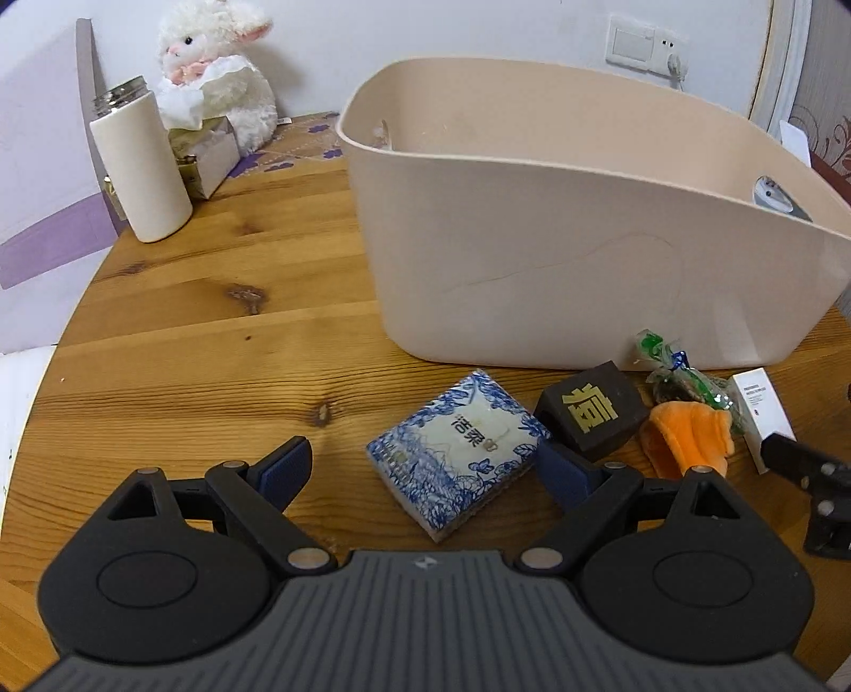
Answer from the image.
Checking the gold character against the wooden table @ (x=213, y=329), the farther from the camera turns out to be the wooden table.
In this photo, of the large beige tub and the plush lamb, the one closer to the camera is the large beige tub.
Of the two, the orange sock and the white flask, the one nearest the camera is the orange sock.
